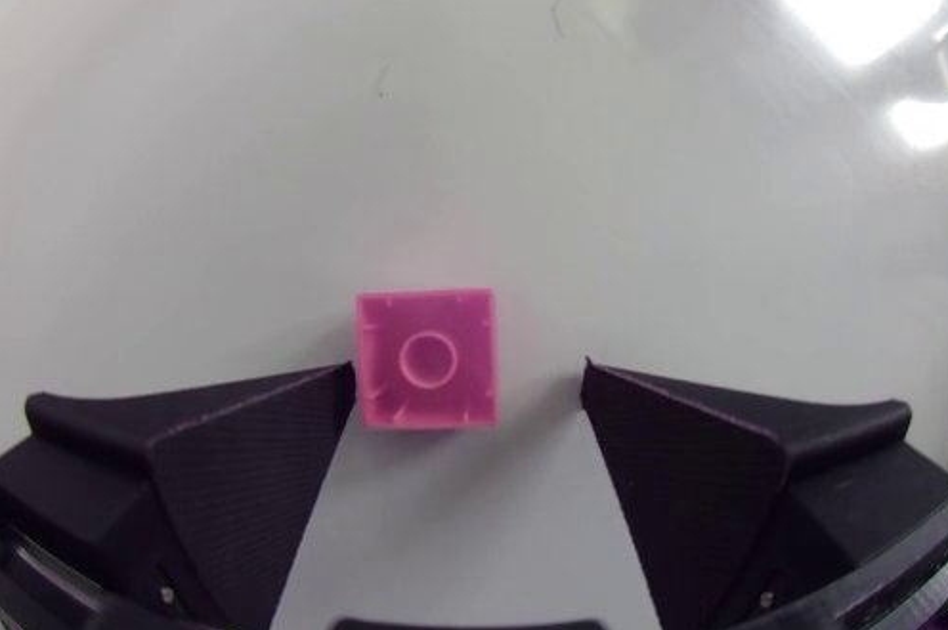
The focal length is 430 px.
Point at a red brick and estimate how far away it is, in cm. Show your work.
Position in the image: (429, 356)
Edges: (356, 361), (495, 358)
Apparent span = sqrt((495 - 356)^2 + (361 - 358)^2) = 139 px
Real span ≈ 3.2 cm
Depth = focal length * real span / apparent span = 430 * 3.2 / 139 = 9.9 cm
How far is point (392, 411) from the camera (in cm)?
9.4
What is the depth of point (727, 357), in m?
0.114
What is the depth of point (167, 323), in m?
0.122
